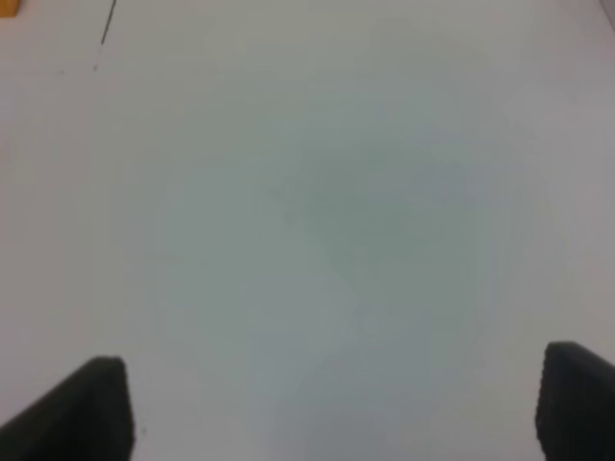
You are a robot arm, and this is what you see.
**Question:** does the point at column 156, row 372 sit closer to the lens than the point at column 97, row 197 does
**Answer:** yes

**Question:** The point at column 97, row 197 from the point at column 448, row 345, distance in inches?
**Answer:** about 10.3 inches

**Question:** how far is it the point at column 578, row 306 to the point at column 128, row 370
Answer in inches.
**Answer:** about 11.2 inches

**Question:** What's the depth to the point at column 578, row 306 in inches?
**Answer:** about 15.0 inches

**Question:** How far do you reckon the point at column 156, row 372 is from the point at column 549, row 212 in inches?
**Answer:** about 11.4 inches

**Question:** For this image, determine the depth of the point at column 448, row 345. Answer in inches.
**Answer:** about 14.3 inches

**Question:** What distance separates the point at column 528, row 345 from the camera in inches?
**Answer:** about 14.4 inches

